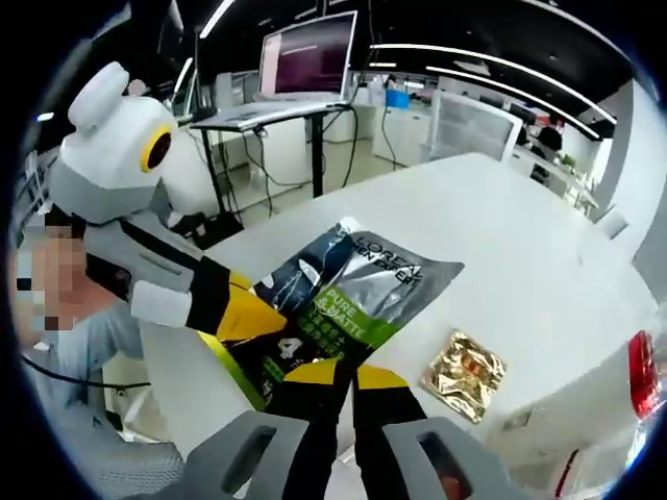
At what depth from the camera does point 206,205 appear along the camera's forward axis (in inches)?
50.76

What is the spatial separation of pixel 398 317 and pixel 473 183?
1.518ft

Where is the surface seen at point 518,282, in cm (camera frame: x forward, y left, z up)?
(21.2, -21.1, -2.7)

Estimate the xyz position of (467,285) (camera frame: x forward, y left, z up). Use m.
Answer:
(0.207, -0.126, -0.026)

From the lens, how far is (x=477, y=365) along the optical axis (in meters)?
0.14

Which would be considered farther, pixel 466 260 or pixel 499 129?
pixel 499 129

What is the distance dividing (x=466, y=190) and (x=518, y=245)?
0.584 ft

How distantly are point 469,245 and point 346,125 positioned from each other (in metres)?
3.13

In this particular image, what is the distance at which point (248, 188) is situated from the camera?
5.897 feet

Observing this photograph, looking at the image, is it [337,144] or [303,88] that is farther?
[337,144]

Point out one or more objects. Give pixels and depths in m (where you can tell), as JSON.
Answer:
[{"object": "gold foil packet", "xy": [464, 373], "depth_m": 0.138}, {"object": "white table", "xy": [520, 230], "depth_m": 0.305}, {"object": "person", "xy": [77, 344]}]

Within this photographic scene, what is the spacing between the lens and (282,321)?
0.13 meters

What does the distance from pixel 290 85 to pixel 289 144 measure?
1.26 meters

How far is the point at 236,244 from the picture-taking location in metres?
0.24

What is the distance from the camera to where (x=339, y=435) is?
0.356ft

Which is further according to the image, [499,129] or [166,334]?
[499,129]

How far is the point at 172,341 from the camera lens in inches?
5.61

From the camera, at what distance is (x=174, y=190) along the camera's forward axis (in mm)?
1052
